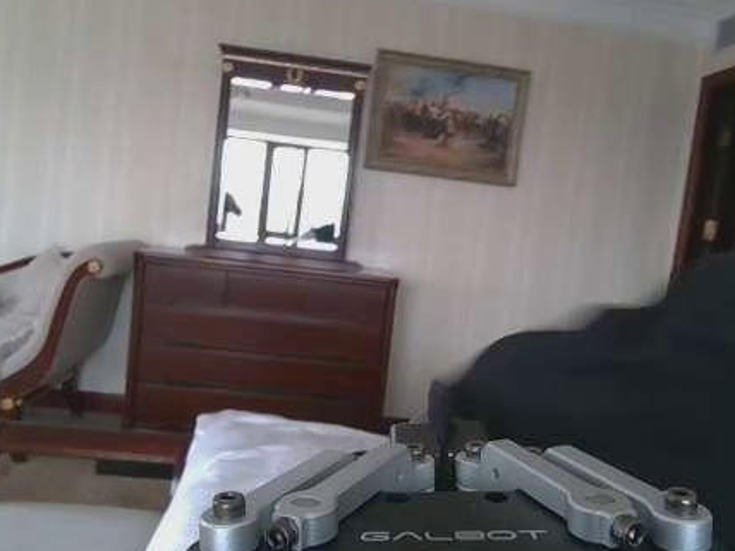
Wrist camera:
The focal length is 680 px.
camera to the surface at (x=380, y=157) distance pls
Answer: 136.0 inches
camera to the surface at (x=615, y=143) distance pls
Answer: 140.0 inches
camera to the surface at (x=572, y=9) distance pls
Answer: 136.3 inches
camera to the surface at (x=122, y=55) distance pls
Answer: 130.2 inches
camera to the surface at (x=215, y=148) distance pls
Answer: 131.3 inches
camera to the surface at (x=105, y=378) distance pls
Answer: 134.6 inches
